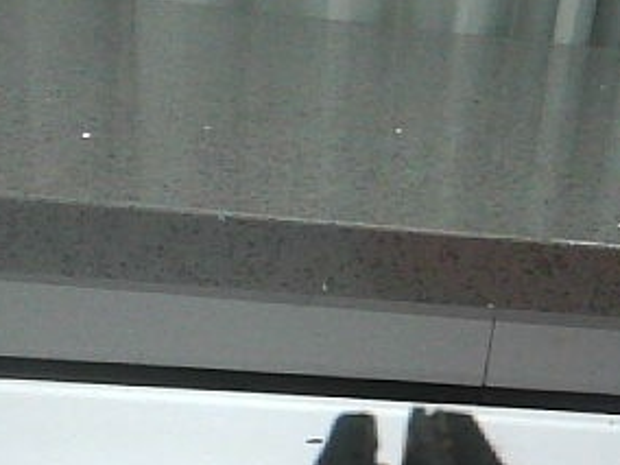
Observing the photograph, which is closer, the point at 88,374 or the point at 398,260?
the point at 398,260

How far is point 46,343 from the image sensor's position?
551mm

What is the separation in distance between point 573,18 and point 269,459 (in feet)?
2.552

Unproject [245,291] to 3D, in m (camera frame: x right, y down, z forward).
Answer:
(-0.032, 0.029, 0.536)

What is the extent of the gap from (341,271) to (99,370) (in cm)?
13.6

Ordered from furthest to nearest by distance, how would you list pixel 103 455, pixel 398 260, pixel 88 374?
pixel 88 374, pixel 398 260, pixel 103 455

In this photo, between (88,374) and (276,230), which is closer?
(276,230)

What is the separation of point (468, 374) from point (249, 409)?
0.115 metres

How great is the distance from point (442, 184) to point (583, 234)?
0.094 meters

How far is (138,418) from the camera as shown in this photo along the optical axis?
0.520 metres

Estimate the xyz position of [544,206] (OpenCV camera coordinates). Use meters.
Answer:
(0.127, -0.014, 0.571)

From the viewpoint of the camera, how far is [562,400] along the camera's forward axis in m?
0.564

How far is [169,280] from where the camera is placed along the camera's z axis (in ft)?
1.735

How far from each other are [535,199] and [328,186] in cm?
11.4

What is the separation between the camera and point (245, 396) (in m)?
0.547

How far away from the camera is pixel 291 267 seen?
1.719 ft

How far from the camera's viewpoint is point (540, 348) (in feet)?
1.798

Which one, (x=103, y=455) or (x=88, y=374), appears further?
(x=88, y=374)

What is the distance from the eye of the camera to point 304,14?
1155 millimetres

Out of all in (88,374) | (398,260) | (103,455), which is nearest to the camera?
(103,455)

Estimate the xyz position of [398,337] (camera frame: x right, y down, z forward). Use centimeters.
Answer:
(4.5, 5.4, 54.6)

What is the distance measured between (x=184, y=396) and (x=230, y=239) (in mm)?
86

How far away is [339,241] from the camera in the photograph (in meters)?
0.518
